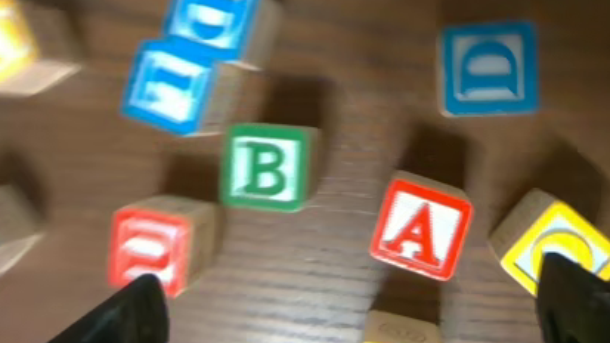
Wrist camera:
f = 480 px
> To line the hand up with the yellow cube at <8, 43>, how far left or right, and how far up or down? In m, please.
left by 0.132 and up by 0.024
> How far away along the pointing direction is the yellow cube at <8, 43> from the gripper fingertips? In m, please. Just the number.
0.115
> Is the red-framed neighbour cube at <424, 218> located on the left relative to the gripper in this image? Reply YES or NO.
NO
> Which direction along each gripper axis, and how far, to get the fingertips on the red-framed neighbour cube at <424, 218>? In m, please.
right by 0.030, down by 0.025 and forward by 0.067
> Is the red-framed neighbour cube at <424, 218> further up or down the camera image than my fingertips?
up
